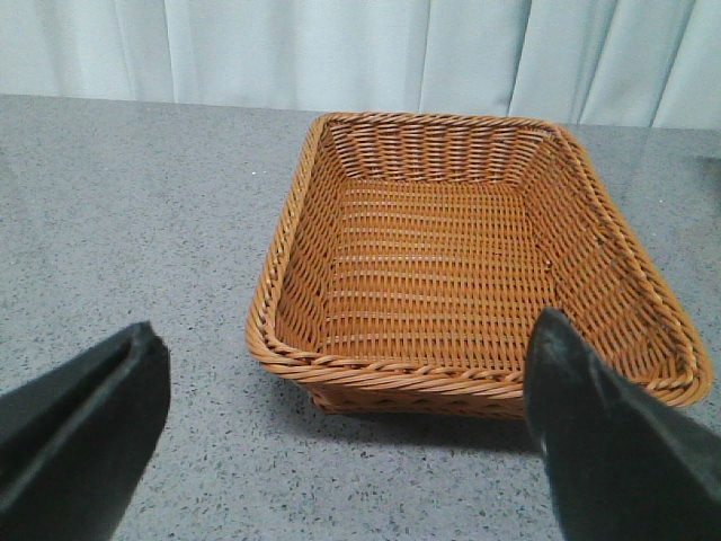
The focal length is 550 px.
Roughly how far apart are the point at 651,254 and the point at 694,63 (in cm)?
33.5

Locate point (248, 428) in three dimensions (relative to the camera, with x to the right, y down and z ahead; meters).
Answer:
(-0.065, 0.105, 0.317)

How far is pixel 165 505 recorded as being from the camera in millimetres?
278

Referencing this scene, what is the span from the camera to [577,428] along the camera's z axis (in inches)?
3.42

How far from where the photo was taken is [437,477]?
0.30 m

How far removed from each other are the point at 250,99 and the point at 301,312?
0.44m

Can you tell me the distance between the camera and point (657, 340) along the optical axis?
31.1cm

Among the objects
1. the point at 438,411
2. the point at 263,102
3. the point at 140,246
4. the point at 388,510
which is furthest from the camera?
the point at 263,102

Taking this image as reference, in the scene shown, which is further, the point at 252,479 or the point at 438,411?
the point at 438,411

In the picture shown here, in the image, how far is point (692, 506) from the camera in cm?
6.5

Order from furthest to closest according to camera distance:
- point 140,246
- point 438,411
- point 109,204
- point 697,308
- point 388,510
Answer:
point 109,204
point 140,246
point 697,308
point 438,411
point 388,510

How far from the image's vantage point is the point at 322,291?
39.3 centimetres

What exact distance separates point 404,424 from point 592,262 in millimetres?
177

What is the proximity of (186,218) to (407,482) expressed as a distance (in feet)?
1.01

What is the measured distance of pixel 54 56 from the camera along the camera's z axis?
2.247 ft

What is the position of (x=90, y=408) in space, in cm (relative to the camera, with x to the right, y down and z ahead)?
(-3.7, 2.2, 7.6)

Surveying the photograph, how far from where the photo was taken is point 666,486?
6.9cm

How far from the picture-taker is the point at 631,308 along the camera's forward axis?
13.39 inches

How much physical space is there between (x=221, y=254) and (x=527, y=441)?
271 millimetres

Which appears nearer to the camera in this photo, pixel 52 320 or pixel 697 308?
pixel 52 320

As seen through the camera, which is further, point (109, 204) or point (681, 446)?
point (109, 204)

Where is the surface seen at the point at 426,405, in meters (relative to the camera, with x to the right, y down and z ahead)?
(0.036, 0.088, 0.306)

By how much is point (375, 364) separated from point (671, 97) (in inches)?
24.63
